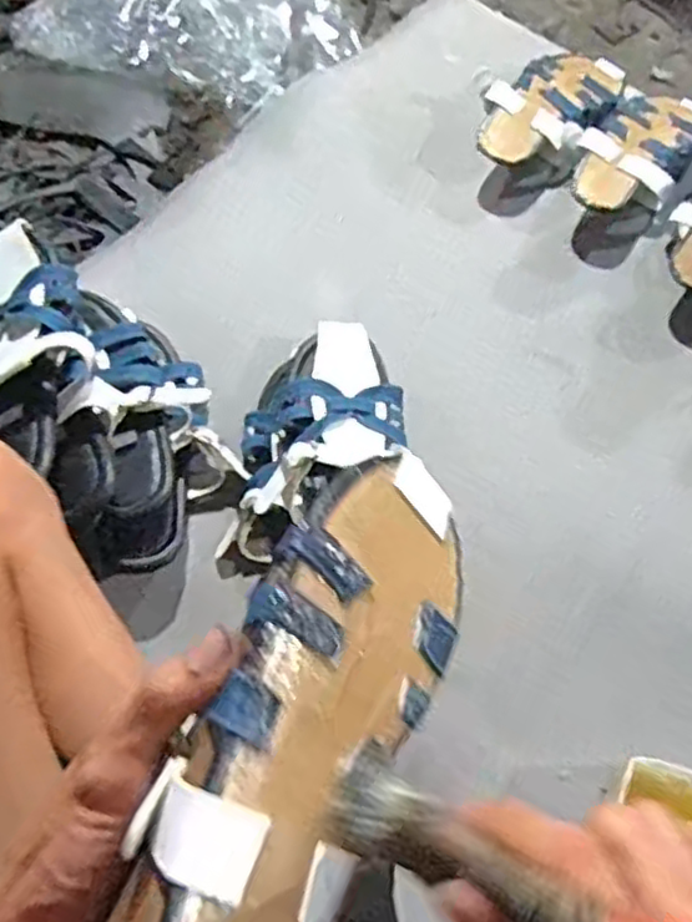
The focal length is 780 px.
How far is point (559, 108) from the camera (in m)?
0.855
